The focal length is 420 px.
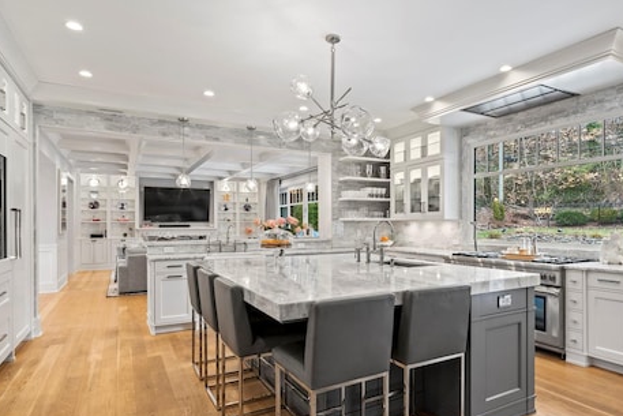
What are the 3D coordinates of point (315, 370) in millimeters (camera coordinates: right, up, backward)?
(23, -709, -1806)

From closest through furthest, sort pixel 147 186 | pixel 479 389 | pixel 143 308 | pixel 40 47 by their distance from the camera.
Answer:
pixel 479 389, pixel 40 47, pixel 143 308, pixel 147 186

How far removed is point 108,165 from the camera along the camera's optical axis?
11043mm

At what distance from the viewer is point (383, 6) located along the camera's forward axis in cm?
294

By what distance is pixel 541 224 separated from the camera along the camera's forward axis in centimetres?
467

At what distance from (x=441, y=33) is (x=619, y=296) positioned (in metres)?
2.57

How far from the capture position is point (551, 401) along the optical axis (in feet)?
8.89

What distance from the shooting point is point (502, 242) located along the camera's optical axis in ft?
16.6

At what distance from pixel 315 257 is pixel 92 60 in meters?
2.79

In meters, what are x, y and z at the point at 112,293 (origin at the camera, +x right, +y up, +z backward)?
(-3.45, -1.52, -7.69)

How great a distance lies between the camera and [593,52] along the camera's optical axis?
3242mm

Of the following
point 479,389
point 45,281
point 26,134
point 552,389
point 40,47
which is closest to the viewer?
point 479,389

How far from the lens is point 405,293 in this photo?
2056 millimetres

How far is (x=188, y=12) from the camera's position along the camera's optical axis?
3167 mm

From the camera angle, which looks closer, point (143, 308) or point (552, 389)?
point (552, 389)

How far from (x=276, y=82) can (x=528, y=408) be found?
3.78 m

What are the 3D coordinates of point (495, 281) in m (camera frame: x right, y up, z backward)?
(1.09, -0.44, -2.36)

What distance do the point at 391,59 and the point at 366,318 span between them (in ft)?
9.17

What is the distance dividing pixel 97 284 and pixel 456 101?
788cm

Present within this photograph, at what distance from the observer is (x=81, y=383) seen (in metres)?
3.45

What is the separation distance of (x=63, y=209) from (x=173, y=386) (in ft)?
24.7

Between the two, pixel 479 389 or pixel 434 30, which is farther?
pixel 434 30

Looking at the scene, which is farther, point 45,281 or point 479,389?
point 45,281
